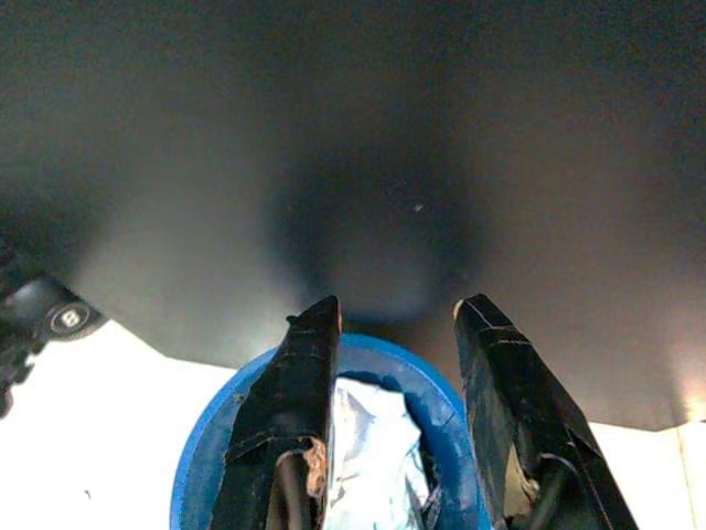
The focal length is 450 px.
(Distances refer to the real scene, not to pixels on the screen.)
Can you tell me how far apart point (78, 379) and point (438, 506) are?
62.9 centimetres

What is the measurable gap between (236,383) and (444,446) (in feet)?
0.801

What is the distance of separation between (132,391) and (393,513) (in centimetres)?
48.6

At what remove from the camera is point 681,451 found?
2.092 feet

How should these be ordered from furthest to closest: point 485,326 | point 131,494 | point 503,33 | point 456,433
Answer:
point 131,494 > point 456,433 > point 503,33 > point 485,326

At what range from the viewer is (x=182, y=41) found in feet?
0.596

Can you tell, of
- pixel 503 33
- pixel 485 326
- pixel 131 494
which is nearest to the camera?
pixel 485 326

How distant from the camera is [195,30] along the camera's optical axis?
0.176 meters

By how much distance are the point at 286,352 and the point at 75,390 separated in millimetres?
843

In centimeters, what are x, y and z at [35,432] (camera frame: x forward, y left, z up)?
(72.6, 51.7, -28.1)

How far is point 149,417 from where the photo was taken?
0.729 metres

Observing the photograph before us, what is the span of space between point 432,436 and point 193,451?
26.6 centimetres

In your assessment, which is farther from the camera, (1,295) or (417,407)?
(1,295)

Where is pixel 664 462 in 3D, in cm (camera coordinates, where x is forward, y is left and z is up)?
(63.4, -44.2, -28.7)

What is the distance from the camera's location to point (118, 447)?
709mm

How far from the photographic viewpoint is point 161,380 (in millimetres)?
758

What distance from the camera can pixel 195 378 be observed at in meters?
0.758

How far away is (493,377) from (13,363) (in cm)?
89.9

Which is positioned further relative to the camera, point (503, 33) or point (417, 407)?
point (417, 407)

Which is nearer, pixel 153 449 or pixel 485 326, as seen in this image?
pixel 485 326

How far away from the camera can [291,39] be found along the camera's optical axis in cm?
17.0

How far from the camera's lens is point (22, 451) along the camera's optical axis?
0.712m

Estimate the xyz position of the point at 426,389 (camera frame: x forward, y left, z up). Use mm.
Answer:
(476, -78, -138)
